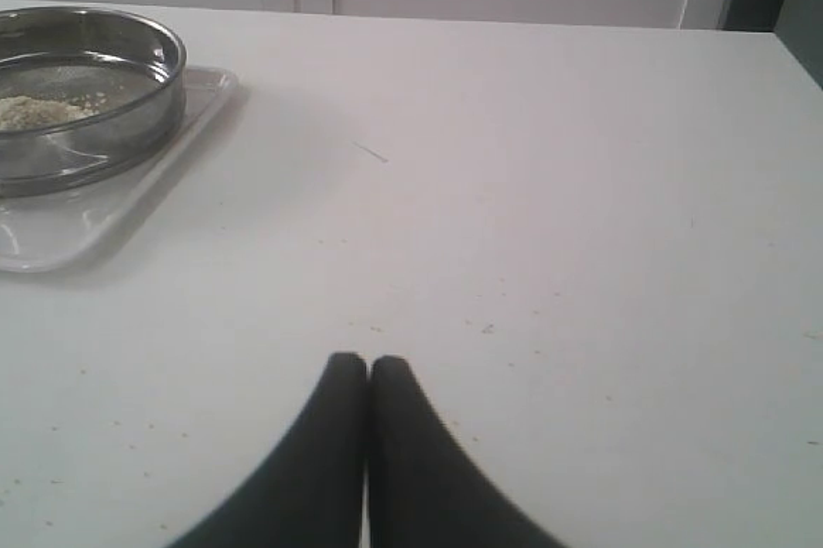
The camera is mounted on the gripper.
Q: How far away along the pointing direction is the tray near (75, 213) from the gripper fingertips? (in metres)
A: 0.307 m
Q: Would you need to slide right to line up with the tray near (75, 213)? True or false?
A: false
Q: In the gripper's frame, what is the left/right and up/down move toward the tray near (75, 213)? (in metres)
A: 0.176 m left, 0.074 m down
